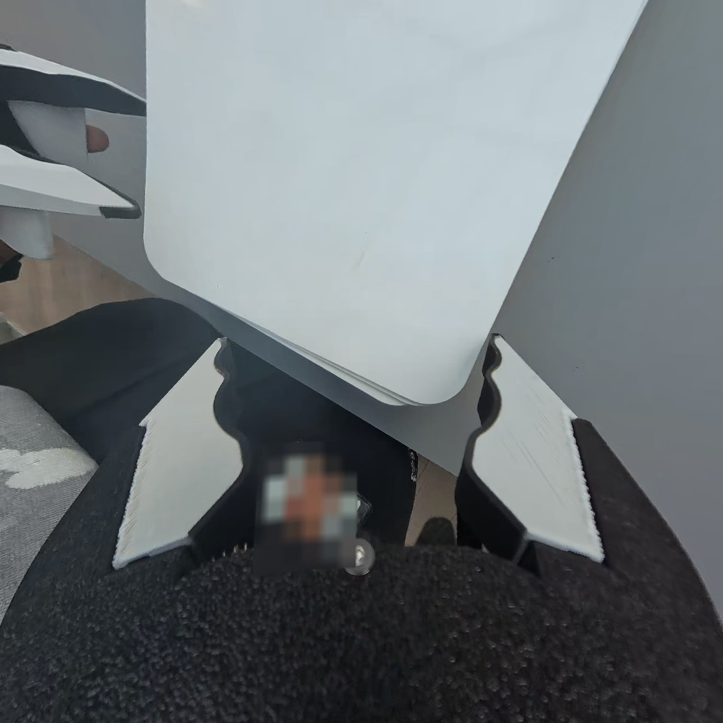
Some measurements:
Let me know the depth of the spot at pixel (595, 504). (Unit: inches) 2.5
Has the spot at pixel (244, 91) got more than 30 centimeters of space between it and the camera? no
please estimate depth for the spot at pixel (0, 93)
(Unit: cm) 16.4
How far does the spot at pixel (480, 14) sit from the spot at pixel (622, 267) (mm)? 128
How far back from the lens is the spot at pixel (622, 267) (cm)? 15.6
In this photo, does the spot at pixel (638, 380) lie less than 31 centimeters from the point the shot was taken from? yes
